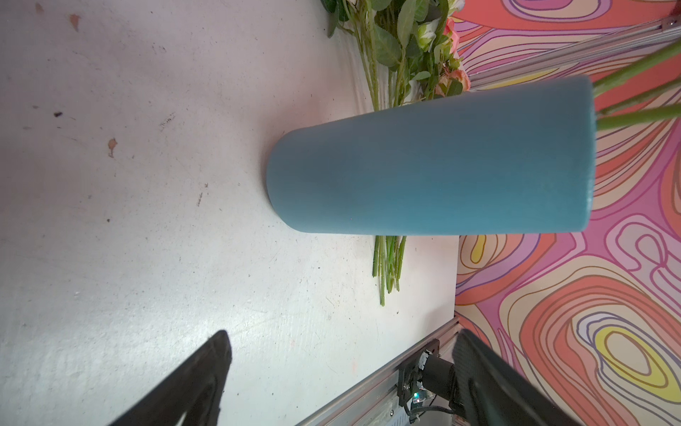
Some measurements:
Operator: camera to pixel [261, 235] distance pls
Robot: 222 millimeters
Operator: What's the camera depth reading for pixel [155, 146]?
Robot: 160 millimeters
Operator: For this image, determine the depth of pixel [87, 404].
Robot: 139 millimeters
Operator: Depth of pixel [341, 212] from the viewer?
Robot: 175 millimeters
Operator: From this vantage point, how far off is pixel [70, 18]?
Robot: 131 millimeters
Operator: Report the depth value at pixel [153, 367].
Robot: 162 millimeters
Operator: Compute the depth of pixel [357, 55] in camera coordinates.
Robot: 325 millimeters
